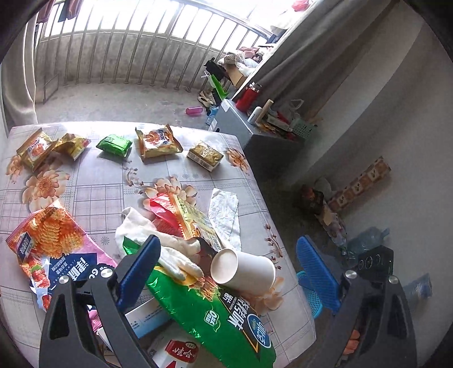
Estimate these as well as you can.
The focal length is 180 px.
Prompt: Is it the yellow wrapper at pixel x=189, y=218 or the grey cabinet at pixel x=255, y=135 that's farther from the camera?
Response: Looks like the grey cabinet.

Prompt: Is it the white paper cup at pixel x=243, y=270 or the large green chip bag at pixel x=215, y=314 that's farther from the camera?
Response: Looks like the white paper cup.

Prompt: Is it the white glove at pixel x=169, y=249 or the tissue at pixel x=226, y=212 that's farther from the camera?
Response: Looks like the tissue.

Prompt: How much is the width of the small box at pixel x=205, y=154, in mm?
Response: 76 mm wide.

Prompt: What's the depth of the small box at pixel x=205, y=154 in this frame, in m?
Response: That's 0.406 m.

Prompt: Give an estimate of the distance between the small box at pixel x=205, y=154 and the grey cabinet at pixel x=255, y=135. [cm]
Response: Roughly 52.4 cm.

